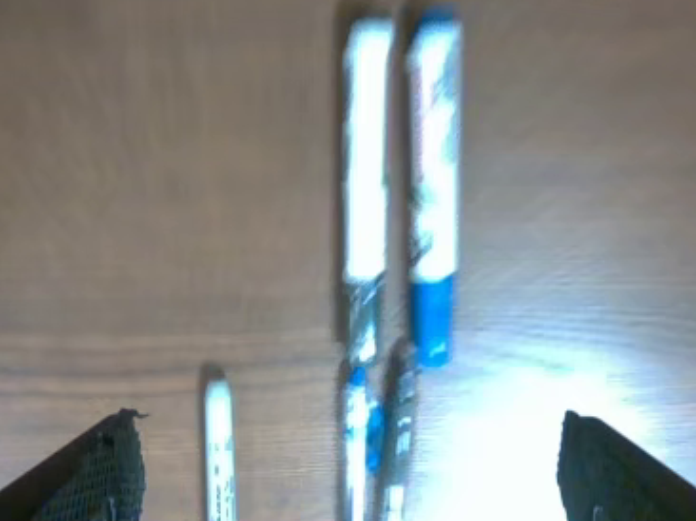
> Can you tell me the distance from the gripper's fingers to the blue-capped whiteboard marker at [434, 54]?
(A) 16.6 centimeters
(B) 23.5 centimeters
A
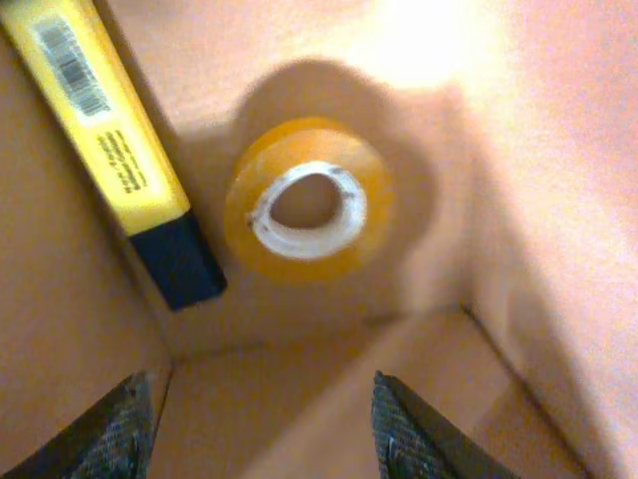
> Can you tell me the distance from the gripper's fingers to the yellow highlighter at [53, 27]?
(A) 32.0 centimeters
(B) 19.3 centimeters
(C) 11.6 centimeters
C
